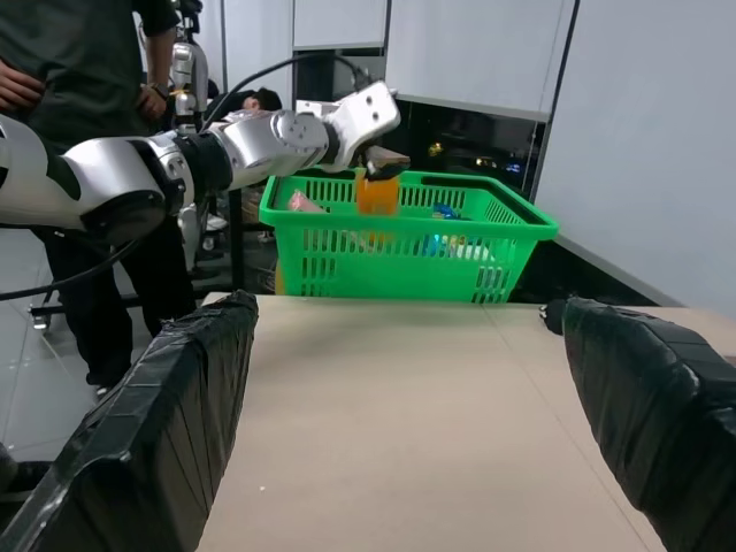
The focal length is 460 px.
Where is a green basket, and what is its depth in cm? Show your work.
Location: (340, 252)
Opposite edges: (275, 230), (538, 241)
Size in the image = √((538 - 275)² + (241 - 230)²) = 263 px
Actual size ≈ 35.5 cm
Distance from the camera = focal length × actual size / size in the image = 460 × 35.5 / 263 = 62.1 cm
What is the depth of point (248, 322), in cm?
9.5
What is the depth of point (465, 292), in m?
0.645
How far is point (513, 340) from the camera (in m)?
0.554
